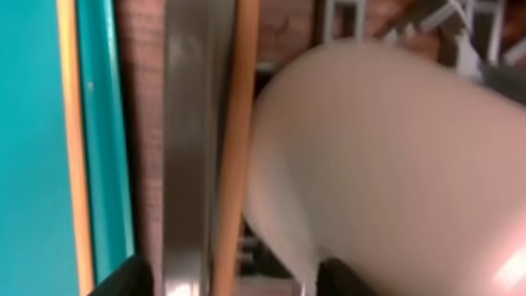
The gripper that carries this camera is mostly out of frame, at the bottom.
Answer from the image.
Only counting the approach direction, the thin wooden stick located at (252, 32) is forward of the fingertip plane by 8.1 cm.
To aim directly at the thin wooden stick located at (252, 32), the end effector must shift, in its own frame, up.
